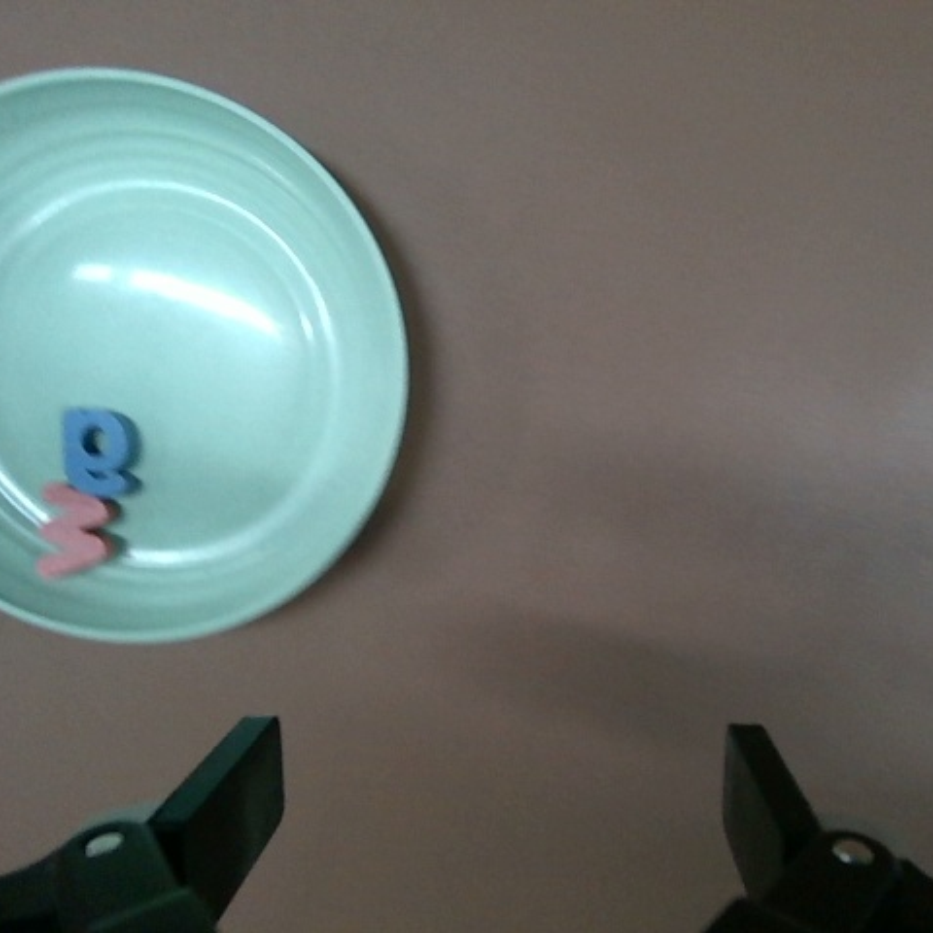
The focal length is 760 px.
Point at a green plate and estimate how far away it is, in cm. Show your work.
Position in the image: (142, 253)
Opposite edges: (166, 78), (166, 640)
Size in pixels = 640 - 78 = 562 px
True size ≈ 19.5 cm
Distance = focal length * true size / size in pixels = 760 * 19.5 / 562 = 26.4 cm
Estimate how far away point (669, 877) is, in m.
0.33
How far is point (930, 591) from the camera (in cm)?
31.5
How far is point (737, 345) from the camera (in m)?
0.30
